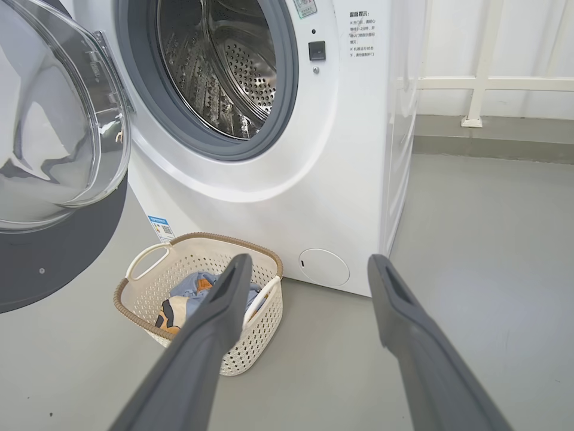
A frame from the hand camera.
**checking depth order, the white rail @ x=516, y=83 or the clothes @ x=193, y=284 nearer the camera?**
the clothes

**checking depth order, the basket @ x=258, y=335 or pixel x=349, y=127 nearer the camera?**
pixel x=349, y=127

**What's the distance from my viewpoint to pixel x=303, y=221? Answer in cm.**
about 53.7cm

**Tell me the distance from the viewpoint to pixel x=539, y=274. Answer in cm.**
about 58.7cm

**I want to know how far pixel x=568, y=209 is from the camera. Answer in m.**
about 0.733m

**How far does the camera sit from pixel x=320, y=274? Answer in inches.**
about 23.8in

